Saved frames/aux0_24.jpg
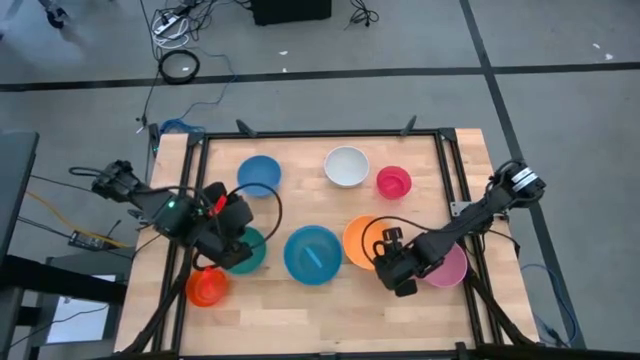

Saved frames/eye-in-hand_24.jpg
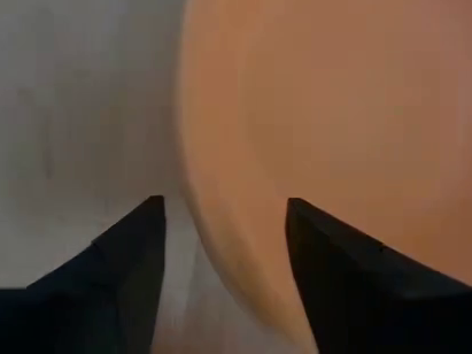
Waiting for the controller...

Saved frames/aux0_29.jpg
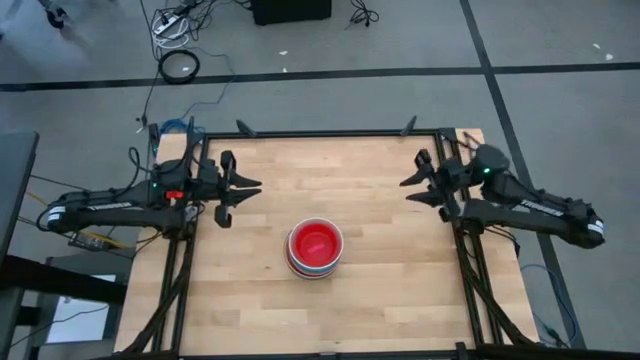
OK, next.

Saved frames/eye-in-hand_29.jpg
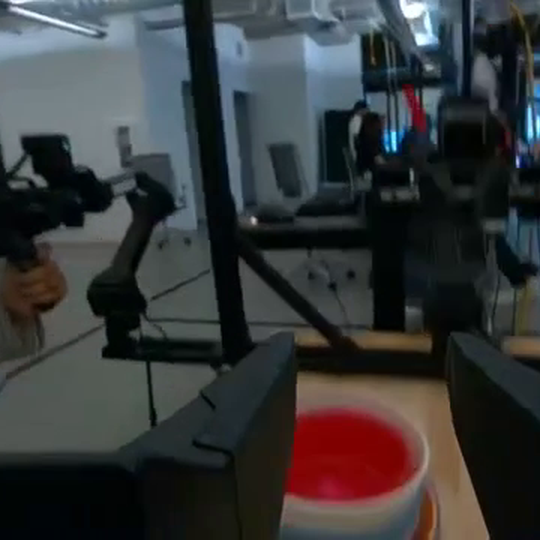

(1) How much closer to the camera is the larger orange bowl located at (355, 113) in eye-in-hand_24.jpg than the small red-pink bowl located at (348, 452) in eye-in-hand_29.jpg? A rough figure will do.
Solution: 26 cm
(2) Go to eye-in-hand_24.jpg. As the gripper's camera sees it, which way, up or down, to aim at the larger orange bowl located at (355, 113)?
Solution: Up
